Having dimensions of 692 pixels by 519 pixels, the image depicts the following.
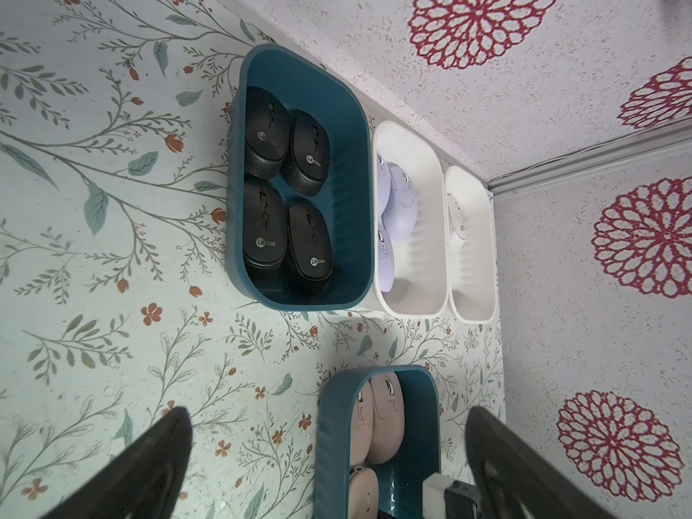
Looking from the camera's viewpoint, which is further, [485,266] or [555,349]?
[555,349]

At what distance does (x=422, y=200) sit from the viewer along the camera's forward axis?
48.0 centimetres

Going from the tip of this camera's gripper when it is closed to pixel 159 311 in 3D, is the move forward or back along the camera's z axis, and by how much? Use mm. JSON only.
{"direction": "forward", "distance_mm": 151}

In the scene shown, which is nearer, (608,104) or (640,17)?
(640,17)

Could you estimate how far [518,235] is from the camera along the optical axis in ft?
2.519

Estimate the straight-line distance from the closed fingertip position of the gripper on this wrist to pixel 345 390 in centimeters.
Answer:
24.1

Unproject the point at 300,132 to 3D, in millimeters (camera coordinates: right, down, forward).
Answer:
(-56, -141, 341)

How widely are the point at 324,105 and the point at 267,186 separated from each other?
5.07 inches

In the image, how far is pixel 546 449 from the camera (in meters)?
0.665

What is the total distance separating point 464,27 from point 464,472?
65.9cm

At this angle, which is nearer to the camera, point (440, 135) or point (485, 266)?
point (485, 266)

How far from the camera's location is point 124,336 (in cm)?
22.9

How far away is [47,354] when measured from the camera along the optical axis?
198mm

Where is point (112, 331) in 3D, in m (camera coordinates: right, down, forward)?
(-0.188, 0.054, 0.224)

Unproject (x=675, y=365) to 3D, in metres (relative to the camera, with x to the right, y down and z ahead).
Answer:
(0.593, 0.178, 0.554)

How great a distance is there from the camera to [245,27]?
0.338 m

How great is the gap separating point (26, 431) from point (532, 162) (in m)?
0.914

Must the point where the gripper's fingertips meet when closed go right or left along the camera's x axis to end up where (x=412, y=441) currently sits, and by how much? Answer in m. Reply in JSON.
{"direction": "right", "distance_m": 0.096}

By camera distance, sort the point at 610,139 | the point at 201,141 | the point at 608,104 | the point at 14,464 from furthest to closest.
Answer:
the point at 610,139
the point at 608,104
the point at 201,141
the point at 14,464

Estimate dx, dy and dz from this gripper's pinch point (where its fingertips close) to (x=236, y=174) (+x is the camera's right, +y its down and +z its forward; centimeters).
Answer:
(-9.0, -11.8, 15.0)

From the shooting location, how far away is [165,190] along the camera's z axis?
0.853 ft

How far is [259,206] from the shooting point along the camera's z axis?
292mm

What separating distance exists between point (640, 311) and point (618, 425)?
212 mm

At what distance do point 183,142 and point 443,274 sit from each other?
37.9 cm

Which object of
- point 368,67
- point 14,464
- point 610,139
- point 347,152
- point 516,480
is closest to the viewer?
point 516,480

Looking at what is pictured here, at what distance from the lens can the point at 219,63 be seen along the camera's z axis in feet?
1.014

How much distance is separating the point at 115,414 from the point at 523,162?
2.804 feet
